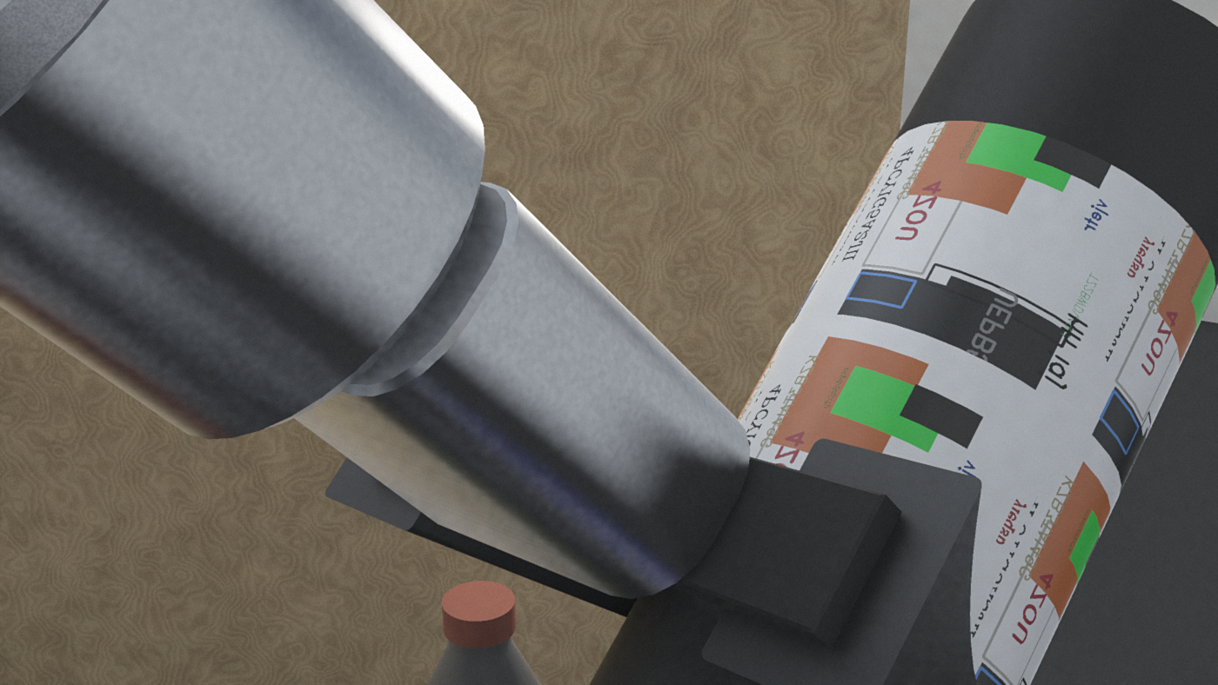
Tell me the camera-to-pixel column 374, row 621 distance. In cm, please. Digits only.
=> 105.2
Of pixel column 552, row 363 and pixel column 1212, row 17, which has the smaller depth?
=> pixel column 552, row 363
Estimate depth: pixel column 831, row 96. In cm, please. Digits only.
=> 91.6
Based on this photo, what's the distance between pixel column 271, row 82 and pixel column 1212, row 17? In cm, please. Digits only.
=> 371.5
